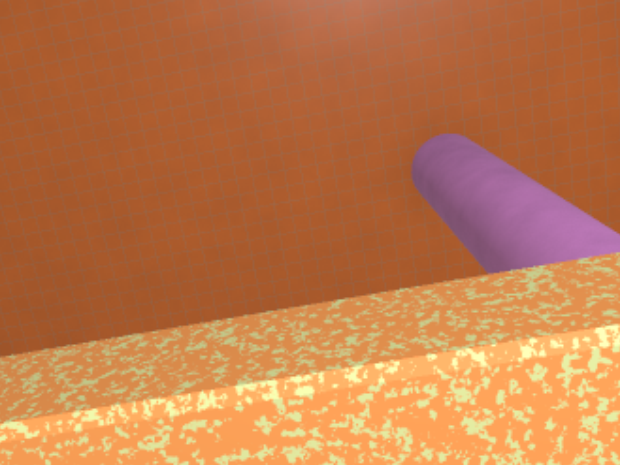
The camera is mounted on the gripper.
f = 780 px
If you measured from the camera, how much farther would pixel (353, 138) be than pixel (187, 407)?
89.0 centimetres

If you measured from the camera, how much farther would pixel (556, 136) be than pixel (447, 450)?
90.1 centimetres

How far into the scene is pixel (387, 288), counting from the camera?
105.4 centimetres

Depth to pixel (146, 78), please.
96.0 centimetres

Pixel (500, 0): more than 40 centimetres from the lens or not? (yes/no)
Yes

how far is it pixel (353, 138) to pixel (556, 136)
25.2 centimetres

